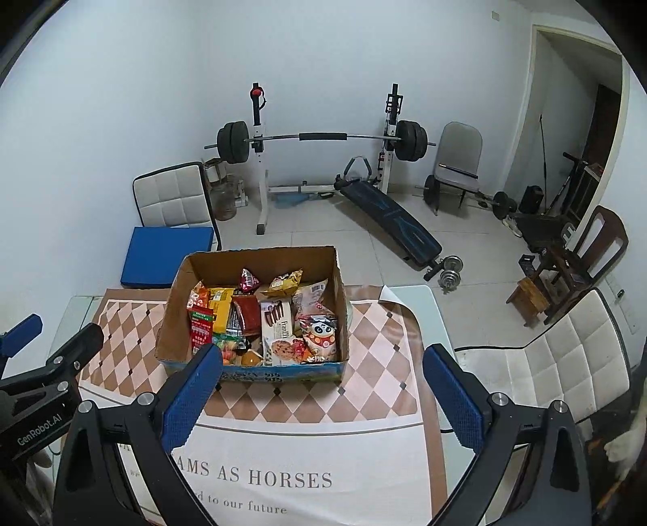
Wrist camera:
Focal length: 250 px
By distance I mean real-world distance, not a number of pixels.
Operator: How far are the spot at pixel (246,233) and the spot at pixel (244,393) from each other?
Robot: approx. 180.5 centimeters
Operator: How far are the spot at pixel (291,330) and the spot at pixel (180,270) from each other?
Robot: approx. 28.9 centimeters
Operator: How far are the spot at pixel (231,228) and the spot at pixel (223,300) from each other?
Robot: approx. 176.2 centimeters
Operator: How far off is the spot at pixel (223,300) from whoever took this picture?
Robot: approx. 53.7 centimeters
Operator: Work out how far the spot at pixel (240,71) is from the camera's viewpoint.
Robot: approx. 162.9 centimeters
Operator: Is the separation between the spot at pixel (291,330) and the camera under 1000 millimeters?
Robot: yep
